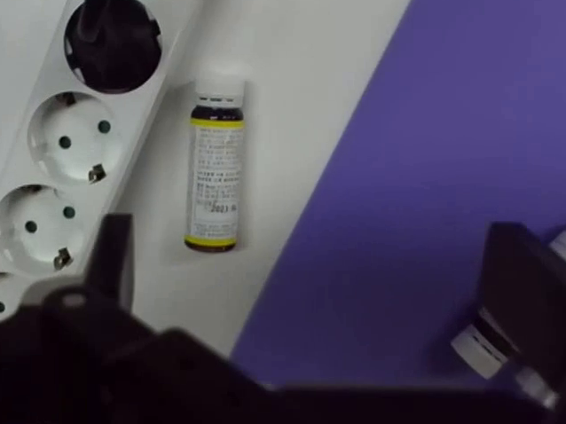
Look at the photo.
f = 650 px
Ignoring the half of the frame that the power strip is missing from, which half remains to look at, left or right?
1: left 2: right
1
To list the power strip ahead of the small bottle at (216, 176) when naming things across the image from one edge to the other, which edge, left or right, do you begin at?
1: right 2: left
2
